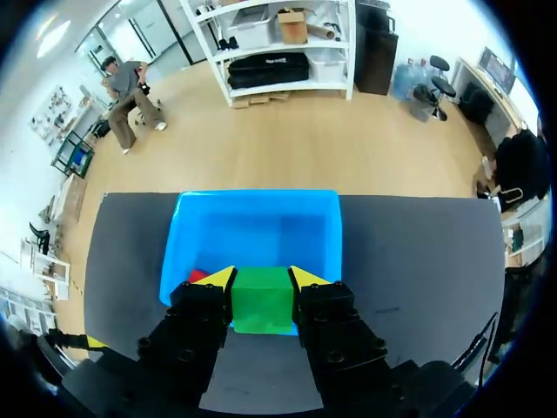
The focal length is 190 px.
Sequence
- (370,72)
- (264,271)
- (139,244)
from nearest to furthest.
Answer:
(264,271)
(139,244)
(370,72)

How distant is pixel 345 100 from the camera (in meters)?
1.327

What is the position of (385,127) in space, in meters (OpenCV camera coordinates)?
(0.915, -0.591, 1.142)

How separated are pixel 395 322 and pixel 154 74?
414.5cm

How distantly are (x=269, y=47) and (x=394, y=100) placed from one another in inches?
48.65

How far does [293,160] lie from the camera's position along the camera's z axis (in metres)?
1.175

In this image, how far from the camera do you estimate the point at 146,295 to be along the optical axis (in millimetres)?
280

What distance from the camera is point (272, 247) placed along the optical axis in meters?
0.269

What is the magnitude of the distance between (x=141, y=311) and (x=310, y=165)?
1.115 meters

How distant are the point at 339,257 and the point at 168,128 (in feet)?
6.883

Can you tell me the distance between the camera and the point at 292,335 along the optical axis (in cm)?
21.0

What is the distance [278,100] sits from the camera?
1.463m

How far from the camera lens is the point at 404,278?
0.678ft

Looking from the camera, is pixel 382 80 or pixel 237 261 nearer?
pixel 237 261

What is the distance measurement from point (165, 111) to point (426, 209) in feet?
8.546

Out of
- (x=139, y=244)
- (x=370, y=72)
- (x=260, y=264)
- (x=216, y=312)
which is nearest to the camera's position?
(x=216, y=312)

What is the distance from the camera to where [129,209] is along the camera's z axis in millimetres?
370

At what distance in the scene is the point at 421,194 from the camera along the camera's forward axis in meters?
0.894

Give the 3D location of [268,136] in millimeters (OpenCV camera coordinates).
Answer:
(-3, -496, 1308)

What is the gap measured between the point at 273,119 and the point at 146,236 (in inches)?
51.52

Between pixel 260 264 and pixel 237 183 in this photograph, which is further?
pixel 237 183

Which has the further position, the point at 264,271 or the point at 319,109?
the point at 319,109

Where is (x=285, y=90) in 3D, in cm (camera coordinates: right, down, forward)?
(14.4, -95.6, 134.7)
